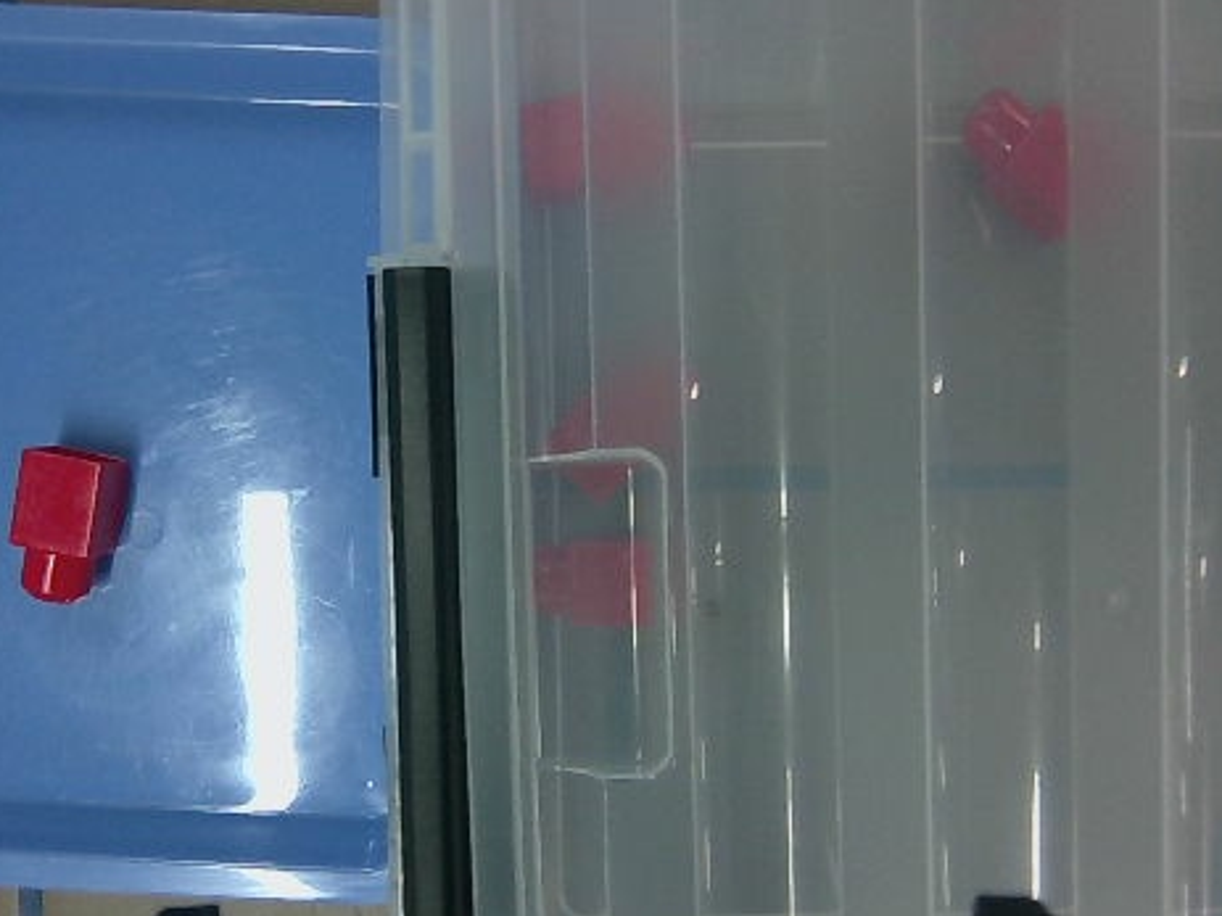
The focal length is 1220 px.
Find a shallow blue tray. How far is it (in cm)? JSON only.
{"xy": [80, 225], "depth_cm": 48.1}
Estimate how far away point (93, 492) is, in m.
0.456
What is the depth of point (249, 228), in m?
0.480
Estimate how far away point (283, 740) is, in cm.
49.0
